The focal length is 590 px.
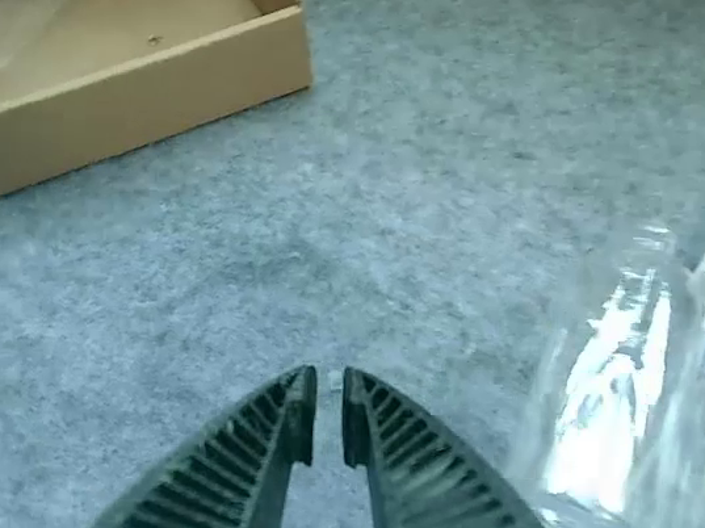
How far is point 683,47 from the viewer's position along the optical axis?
0.284 m

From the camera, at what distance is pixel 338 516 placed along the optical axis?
0.592 feet

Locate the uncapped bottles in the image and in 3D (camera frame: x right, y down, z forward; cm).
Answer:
(622,401), at (8.9, 4.5, 19.5)

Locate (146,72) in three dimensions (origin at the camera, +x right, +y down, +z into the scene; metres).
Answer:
(-0.080, -0.075, 0.234)

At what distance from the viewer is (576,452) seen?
187 millimetres

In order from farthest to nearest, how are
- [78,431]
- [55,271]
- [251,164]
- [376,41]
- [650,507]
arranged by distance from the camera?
[376,41] > [251,164] > [55,271] > [78,431] > [650,507]

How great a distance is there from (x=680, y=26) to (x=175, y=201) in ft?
0.842

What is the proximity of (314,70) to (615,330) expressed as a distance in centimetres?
18.0

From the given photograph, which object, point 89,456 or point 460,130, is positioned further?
point 460,130

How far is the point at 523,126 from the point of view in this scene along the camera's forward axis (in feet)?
0.859

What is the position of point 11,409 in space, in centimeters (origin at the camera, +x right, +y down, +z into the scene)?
(-11.6, 4.9, 20.3)

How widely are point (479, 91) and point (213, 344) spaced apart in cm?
16.6

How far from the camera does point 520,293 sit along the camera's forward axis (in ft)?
0.715

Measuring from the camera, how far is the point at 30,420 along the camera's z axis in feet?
0.659

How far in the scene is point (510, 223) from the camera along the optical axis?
0.769 feet

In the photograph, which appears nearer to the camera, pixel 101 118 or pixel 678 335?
pixel 678 335

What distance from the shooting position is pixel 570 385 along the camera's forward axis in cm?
19.8

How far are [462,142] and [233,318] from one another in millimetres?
124
